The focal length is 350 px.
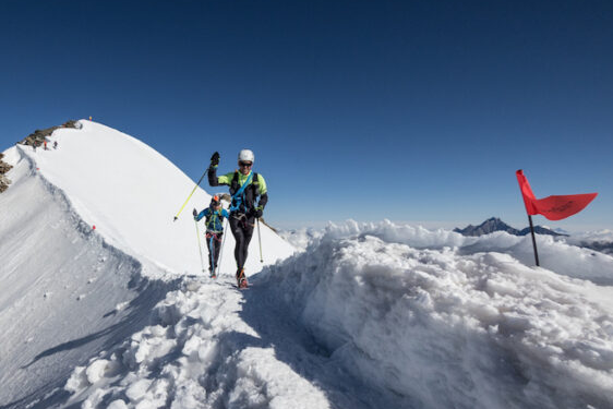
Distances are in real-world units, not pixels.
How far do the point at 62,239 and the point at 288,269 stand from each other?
36.4 ft

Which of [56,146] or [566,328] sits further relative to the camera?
[56,146]

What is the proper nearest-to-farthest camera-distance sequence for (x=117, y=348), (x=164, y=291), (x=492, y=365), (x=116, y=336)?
(x=492, y=365), (x=117, y=348), (x=116, y=336), (x=164, y=291)

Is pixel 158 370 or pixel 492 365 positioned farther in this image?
pixel 158 370

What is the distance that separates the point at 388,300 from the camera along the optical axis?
14.0ft

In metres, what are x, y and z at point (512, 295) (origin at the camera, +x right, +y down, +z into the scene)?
(1.78, 0.89, 3.92)

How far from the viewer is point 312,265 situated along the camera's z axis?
5887 millimetres

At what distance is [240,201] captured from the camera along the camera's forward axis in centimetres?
781

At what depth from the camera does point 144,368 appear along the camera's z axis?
4253 mm

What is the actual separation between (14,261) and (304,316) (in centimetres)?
1357

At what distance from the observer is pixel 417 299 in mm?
3940

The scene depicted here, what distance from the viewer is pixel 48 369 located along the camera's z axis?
5989 millimetres

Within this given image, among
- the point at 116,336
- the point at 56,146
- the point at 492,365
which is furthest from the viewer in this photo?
the point at 56,146

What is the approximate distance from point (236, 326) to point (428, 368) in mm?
2375

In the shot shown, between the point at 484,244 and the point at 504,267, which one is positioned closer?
the point at 504,267

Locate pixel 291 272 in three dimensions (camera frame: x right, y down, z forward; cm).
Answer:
(-43, 126, 641)

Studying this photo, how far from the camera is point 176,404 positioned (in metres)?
3.55

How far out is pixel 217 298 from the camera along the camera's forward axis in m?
5.82

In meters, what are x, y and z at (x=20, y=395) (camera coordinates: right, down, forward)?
(-5.67, 3.82, 5.52)

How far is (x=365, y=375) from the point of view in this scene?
4252 millimetres

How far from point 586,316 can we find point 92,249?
484 inches

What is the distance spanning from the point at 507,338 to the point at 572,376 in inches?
17.4

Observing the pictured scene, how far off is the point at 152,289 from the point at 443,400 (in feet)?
20.2
